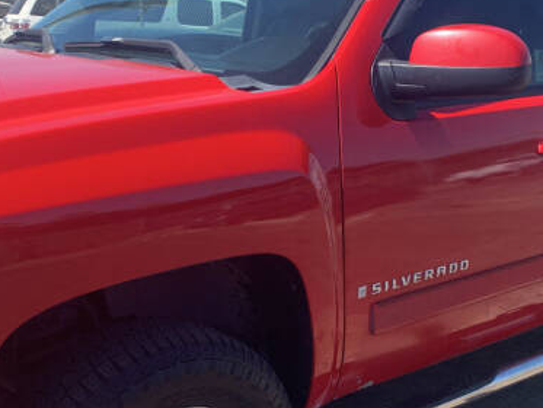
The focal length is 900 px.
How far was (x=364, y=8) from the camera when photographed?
8.34 feet

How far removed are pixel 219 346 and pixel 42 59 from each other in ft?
3.59

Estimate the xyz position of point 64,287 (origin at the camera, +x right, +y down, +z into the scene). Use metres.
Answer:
(-0.42, 0.17, 1.85)

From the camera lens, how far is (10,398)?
202cm

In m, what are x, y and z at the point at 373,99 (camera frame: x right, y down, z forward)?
(0.28, -0.28, 2.42)

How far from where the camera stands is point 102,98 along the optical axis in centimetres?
215

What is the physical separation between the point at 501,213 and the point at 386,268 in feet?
1.66

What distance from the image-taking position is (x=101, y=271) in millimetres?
1895

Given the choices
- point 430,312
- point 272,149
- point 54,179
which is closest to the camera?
point 54,179

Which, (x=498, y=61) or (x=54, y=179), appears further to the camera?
(x=498, y=61)

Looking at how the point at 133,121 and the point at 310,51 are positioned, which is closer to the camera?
the point at 133,121

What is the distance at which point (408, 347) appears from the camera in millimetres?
2661

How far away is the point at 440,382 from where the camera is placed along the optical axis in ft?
12.4

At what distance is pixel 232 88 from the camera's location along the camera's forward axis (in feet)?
7.59

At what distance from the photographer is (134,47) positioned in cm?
268

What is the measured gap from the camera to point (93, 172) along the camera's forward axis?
74.9 inches

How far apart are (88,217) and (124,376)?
373 mm

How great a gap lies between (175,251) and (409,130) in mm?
818

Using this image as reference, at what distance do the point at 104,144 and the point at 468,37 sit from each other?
3.35ft

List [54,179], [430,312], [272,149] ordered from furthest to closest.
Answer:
[430,312]
[272,149]
[54,179]

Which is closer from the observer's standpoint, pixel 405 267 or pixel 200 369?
pixel 200 369

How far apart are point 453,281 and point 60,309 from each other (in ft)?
3.91

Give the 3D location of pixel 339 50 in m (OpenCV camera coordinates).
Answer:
(0.19, -0.41, 2.44)
